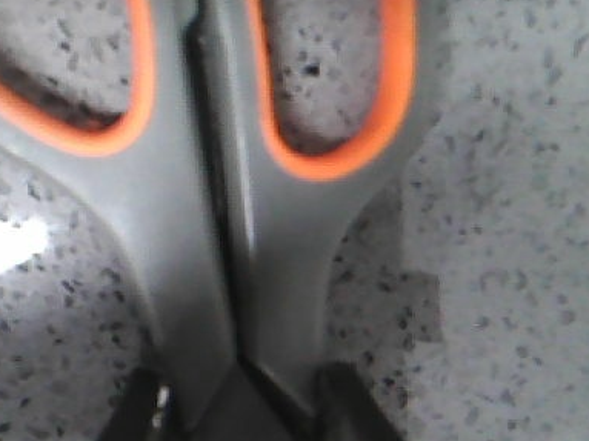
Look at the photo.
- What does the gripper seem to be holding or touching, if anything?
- Apparently a pair of scissors.
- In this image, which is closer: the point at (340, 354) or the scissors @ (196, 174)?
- The scissors @ (196, 174).
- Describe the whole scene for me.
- A pair of scissors with grey handles and orange-lined finger holes lies on a pale grey surface with dark speckles. Dark shapes that look like gripper fingers show at the bottom edge, on both sides of the scissors. The picture is a little blurry, with a bright reflection on the left and shadows on the surface.
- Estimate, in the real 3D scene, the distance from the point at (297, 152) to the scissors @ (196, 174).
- 1.9 centimeters.
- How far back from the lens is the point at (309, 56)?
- 11.7 centimeters.
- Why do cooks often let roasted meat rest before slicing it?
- Resting helps the meat hold on to more of its juices when it is cut.
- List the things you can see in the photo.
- There is a pair of grey and orange scissors, a speckled grey surface, and what look like dark gripper fingers at the bottom edge.
